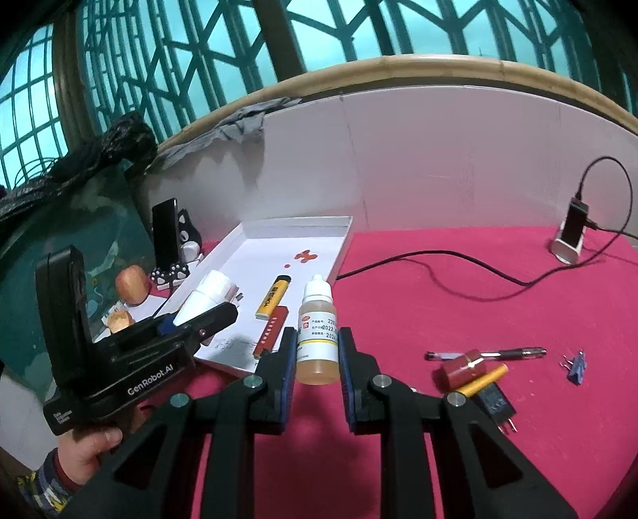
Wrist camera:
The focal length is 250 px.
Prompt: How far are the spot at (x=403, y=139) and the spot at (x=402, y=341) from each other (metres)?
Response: Estimated: 0.296 metres.

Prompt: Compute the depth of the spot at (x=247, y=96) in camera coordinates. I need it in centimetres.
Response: It's roughly 36.2 centimetres from the lens.

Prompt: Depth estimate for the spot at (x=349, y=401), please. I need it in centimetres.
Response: Its depth is about 7.1 centimetres.

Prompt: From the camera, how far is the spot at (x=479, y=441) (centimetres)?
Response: It's 4.5 centimetres away.

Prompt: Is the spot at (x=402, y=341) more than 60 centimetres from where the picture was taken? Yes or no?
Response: No.

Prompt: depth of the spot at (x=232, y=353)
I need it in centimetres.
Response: Approximately 29.4 centimetres.

